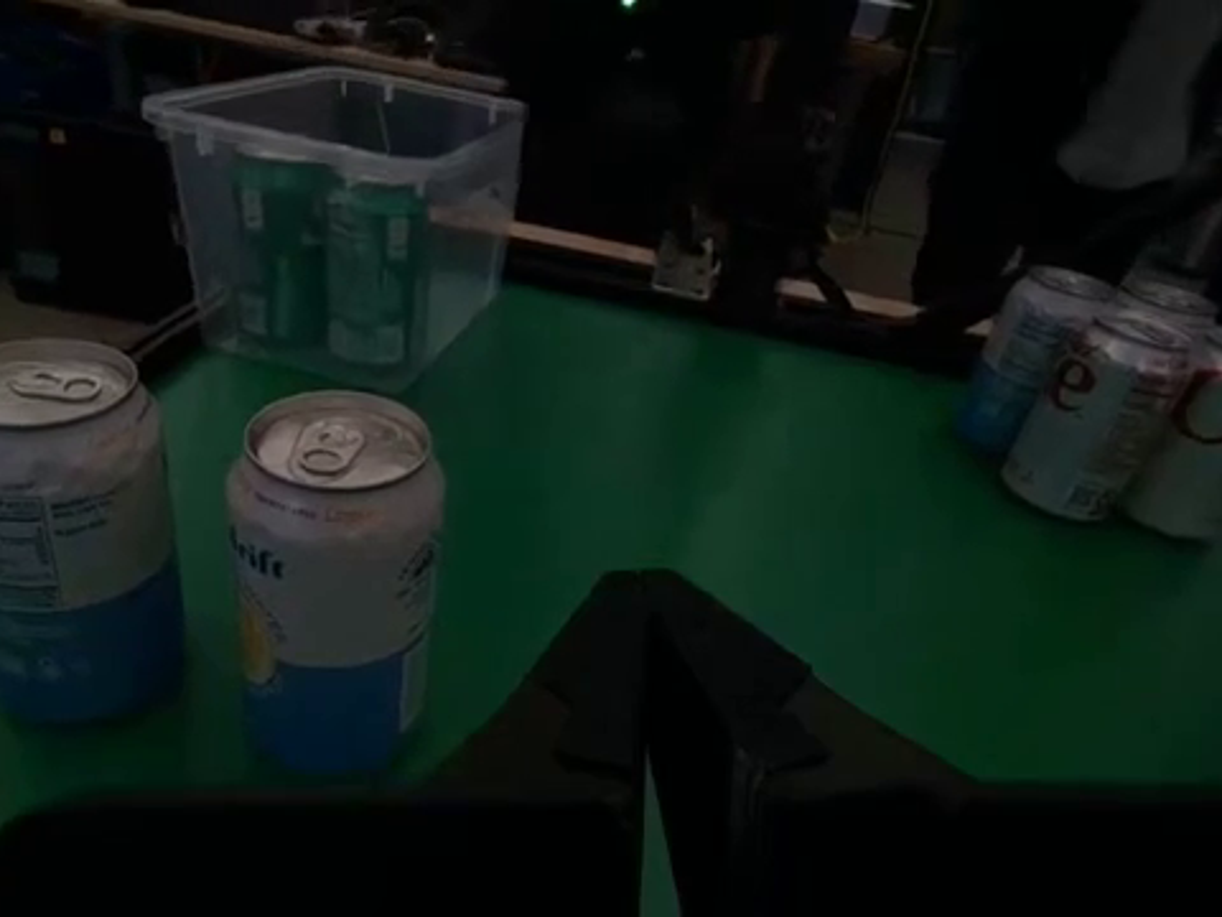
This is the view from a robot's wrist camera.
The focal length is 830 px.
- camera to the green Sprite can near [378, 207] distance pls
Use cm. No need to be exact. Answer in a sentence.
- The depth of the green Sprite can near [378, 207] is 47 cm.
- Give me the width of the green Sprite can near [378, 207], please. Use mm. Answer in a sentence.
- For the green Sprite can near [378, 207], the width is 61 mm.
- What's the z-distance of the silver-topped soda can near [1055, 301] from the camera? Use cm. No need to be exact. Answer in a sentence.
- The z-distance from the camera to the silver-topped soda can near [1055, 301] is 52 cm.
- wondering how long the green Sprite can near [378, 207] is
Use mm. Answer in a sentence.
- Along its longest axis, the green Sprite can near [378, 207] measures 111 mm.
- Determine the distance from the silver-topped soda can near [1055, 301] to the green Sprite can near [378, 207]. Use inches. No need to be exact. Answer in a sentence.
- The green Sprite can near [378, 207] lies at a distance from the silver-topped soda can near [1055, 301] of about 17 in.
